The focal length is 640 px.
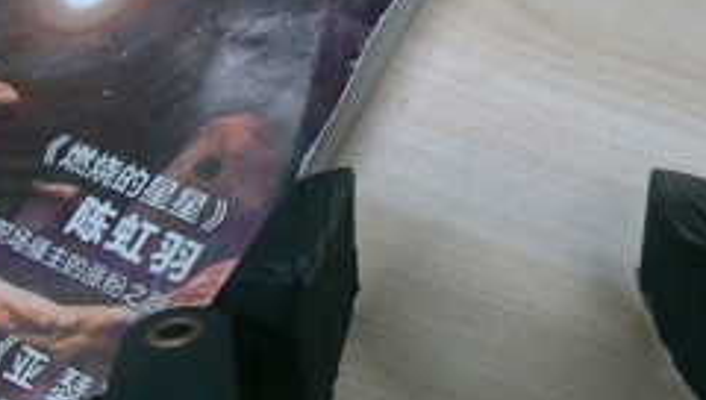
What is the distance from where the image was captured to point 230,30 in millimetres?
135

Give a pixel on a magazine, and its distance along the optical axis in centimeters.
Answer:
(116, 27), 14.0 centimeters

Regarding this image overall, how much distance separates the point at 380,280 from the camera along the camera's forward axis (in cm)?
11.5

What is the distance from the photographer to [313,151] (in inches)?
4.72

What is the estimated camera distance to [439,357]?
4.26 inches

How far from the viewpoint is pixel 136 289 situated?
0.377 ft

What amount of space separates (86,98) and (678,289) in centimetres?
11.3

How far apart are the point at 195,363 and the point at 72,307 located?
61 mm

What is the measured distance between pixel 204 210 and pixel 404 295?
3.9 cm

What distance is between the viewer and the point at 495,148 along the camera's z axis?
12.2 cm

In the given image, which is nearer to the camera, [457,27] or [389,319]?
[389,319]

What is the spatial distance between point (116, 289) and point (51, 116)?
0.041 metres

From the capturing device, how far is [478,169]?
0.121m

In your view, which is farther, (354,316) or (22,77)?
(22,77)

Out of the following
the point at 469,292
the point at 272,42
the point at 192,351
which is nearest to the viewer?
the point at 192,351

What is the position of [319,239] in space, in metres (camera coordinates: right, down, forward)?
(-0.004, 0.005, 0.076)

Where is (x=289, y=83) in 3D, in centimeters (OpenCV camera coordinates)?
(-1.2, -2.3, 12.7)

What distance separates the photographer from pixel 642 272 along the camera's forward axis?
0.344 feet
